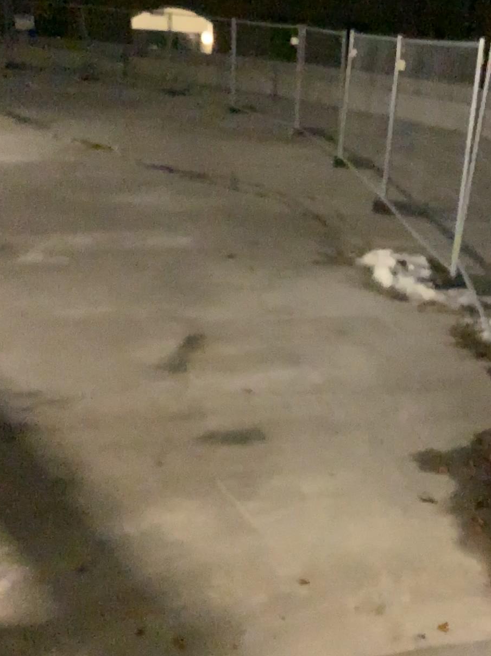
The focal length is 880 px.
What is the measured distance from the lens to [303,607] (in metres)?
3.45

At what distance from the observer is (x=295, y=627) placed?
333 centimetres

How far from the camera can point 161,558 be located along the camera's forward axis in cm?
373

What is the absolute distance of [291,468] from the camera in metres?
4.50

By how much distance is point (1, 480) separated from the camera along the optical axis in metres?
4.22

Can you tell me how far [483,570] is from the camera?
3.71m

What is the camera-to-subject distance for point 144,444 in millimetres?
4634

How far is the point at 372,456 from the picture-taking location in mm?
4679

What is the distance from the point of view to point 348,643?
3.21 meters
